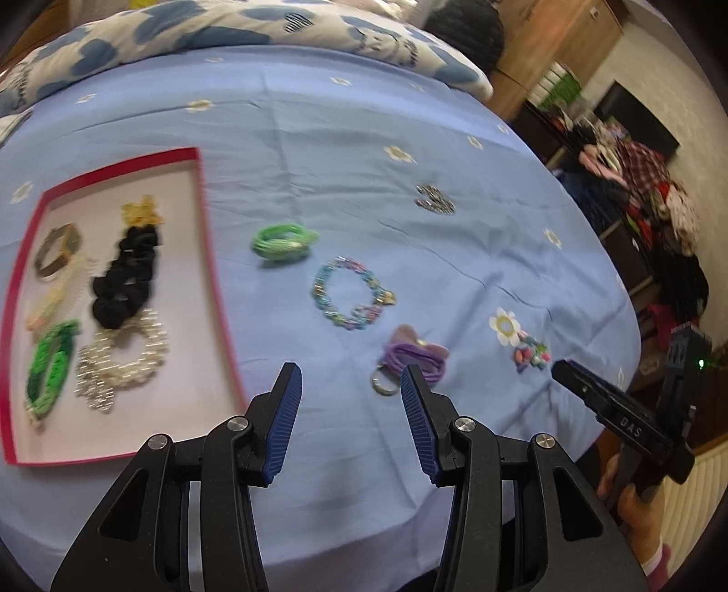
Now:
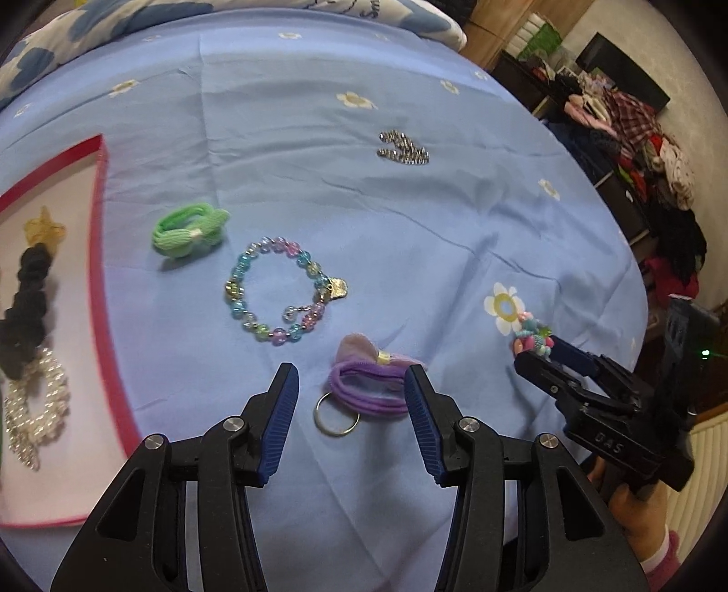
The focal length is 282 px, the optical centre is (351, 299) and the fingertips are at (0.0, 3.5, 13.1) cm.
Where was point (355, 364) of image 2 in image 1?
[403, 345]
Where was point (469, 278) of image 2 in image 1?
[479, 302]
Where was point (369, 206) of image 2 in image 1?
[411, 244]
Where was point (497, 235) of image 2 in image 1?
[503, 273]
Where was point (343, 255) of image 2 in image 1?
[394, 275]
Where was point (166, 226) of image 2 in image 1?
[265, 235]
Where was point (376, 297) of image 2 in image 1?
[415, 306]
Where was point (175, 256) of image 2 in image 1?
[273, 259]
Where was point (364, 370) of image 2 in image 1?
[409, 350]
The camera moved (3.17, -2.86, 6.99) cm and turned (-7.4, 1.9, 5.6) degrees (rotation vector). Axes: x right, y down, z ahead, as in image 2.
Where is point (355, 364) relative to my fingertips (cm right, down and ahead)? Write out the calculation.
Same point in image 1: (403, 345)
Lens distortion: small
With the camera's turn undone = (403, 345) rotated by (7.4, -1.9, -5.6) degrees = (395, 303)
Parallax in y = 303 - 364 = -61 px
Pixels from centre = 303 - 299 = 4 px
Depth = (focal length * move down - pixels from centre * move ahead) / parallax = (282 * (-2.86) - 4 * 6.99) / (-61) = (-806.52 - 27.96) / (-61) = -834.48 / (-61) = 13.7 cm
Right of the camera = (x - centre x) * depth / focal length = (355 - 351) * 13.7 / 282 = 0.2 cm
Down from the camera = (y - centre y) * depth / focal length = (364 - 299) * 13.7 / 282 = 3.2 cm
From the fingertips = (right, down, depth) - fingertips = (0.2, 3.2, 13.7) - (0.0, 3.5, 13.1) = (0.2, -0.3, 0.6) cm
Between the fingers? maybe
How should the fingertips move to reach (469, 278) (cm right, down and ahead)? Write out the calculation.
Same point in image 1: (479, 302)
Lens distortion: small
With the camera's turn undone = (479, 302) rotated by (7.4, -1.9, -5.6) degrees = (467, 254)
Parallax in y = 254 - 278 = -24 px
Pixels from centre = 254 - 299 = -45 px
Depth = (focal length * move down - pixels from centre * move ahead) / parallax = (282 * (-2.86) - (-45) * 6.99) / (-24) = (-806.52 - (-314.55)) / (-24) = -491.97 / (-24) = 20.5 cm
Right of the camera ~ 9.2 cm
Down from the camera ~ -1.6 cm
From the fingertips = (right, down, depth) - fingertips = (9.2, -1.6, 20.5) - (0.0, 3.5, 13.1) = (9.2, -5.1, 7.4) cm
Between the fingers? no
